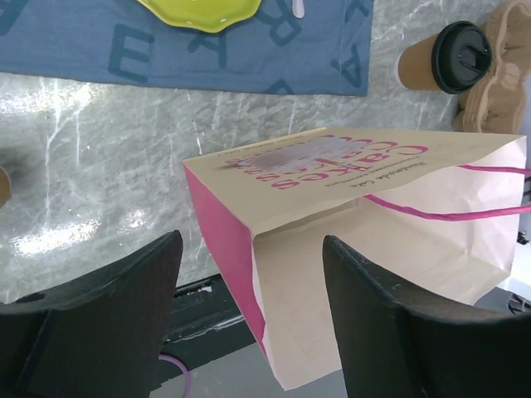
Q: lateral offset of the bag at (266, 220) from the end effector's fingertips. Give it in mm.
=> 7 mm to the right
Q: lateral offset of the blue cloth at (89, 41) from the end effector's fingertips.
a: 187 mm to the left b: 187 mm to the right
=> a: 187 mm to the left
how far is the bag at (266, 220) in front of gripper along the direction its pointing
a: 51 mm b: 29 mm c: 17 mm d: 88 mm
=> c: 17 mm
tcp to the blue cloth along the approach axis, how far
a: 591 mm b: 269 mm
=> b: 269 mm
